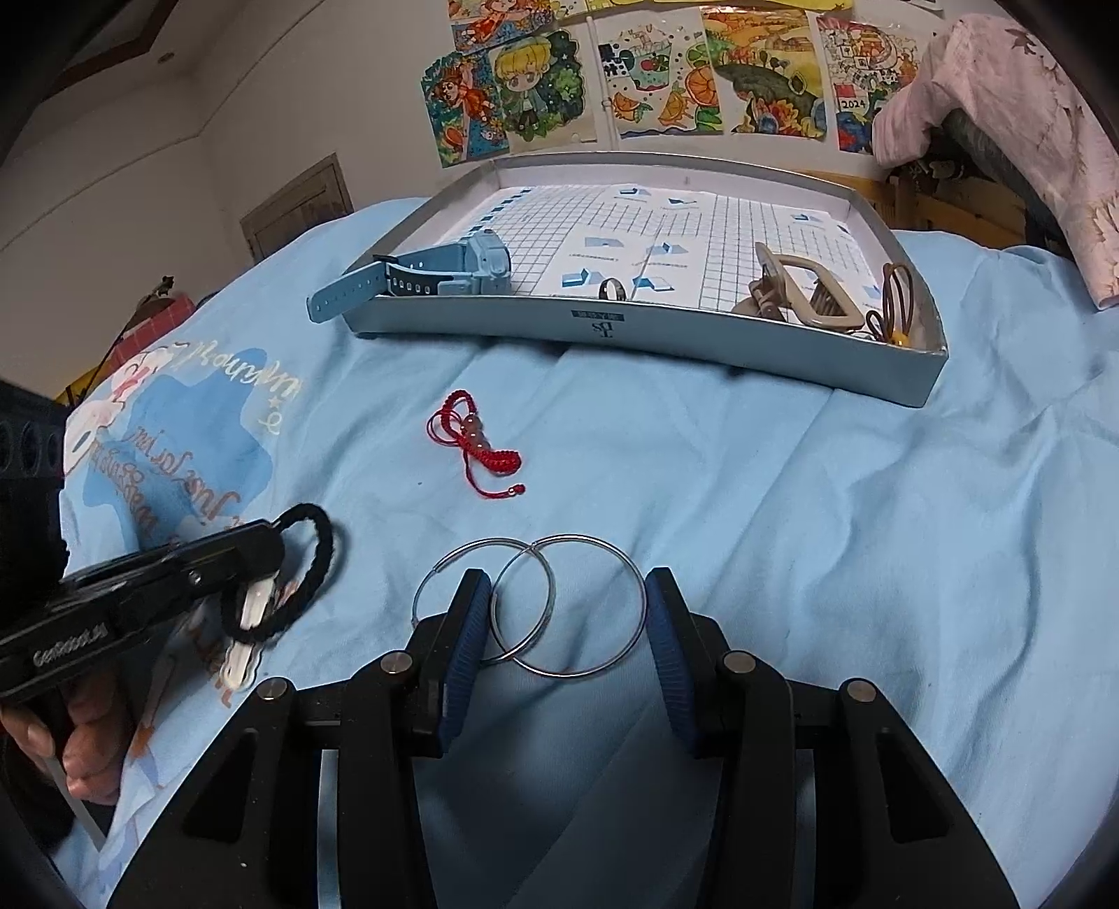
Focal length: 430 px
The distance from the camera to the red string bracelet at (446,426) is 19cm.
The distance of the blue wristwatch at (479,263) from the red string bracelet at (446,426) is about 9cm.
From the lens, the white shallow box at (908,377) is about 14cm away.
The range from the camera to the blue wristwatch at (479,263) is 20cm.
